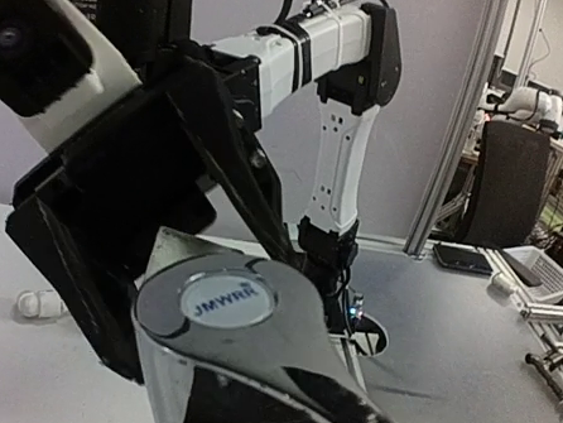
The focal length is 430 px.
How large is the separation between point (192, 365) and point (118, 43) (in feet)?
0.624

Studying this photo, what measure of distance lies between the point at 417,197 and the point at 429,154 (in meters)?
0.096

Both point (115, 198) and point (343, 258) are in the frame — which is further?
point (343, 258)

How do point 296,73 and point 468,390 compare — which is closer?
point 296,73

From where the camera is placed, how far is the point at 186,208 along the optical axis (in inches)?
7.20

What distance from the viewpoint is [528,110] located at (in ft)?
5.852

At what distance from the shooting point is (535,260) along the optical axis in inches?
55.11

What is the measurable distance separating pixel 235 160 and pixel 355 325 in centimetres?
56.8

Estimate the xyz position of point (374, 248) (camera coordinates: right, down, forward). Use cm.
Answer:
(19.5, 7.6, 88.9)

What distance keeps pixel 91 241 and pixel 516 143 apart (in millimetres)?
1568

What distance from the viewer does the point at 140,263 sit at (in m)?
0.180

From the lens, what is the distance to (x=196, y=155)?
0.573 feet

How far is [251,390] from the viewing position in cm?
6.3

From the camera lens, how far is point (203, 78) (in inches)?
6.05

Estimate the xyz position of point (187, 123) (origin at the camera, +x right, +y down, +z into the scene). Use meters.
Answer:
(-0.032, -0.031, 0.145)

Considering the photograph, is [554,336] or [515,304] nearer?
[554,336]

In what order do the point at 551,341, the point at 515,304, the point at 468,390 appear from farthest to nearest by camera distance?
the point at 515,304 → the point at 551,341 → the point at 468,390

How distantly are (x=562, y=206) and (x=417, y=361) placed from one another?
11.714ft

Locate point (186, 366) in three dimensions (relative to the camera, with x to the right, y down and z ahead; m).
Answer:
(-0.015, 0.025, 0.065)

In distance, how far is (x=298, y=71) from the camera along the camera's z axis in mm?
346

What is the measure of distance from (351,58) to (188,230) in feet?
0.975

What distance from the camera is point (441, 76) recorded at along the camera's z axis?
0.744 metres

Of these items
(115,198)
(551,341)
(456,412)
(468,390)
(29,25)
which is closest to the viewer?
(29,25)
